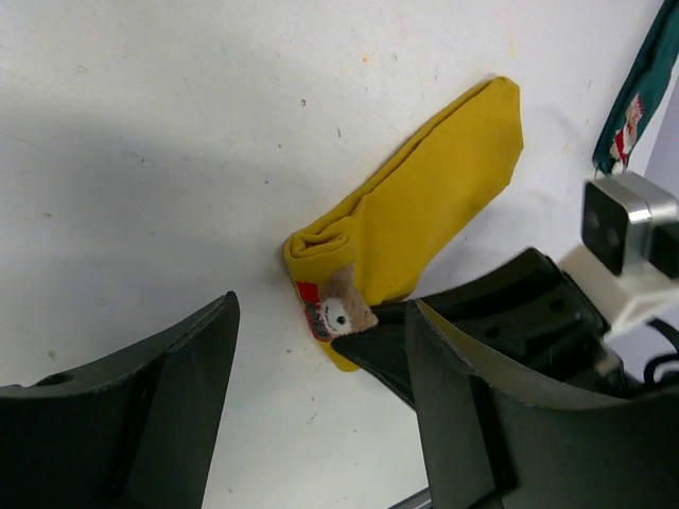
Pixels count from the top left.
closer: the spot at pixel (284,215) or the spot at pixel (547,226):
The spot at pixel (284,215)
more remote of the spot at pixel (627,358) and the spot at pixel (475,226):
The spot at pixel (627,358)
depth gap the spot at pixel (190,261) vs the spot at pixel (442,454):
7.7 cm
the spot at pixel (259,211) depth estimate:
18.9 cm
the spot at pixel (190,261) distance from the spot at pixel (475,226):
22.2 cm
